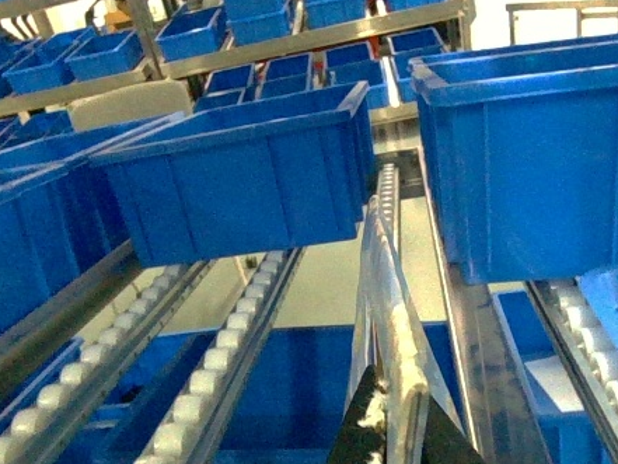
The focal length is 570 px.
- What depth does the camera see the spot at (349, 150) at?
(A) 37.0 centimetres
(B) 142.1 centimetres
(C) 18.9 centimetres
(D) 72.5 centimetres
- D
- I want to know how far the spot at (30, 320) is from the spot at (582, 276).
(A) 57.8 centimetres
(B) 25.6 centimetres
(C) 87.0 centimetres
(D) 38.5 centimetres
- A
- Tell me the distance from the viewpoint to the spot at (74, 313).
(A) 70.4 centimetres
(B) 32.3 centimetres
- A
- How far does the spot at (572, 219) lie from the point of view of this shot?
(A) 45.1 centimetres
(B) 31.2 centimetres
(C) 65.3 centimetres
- A
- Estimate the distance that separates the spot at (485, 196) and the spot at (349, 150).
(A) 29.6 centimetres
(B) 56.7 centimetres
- A
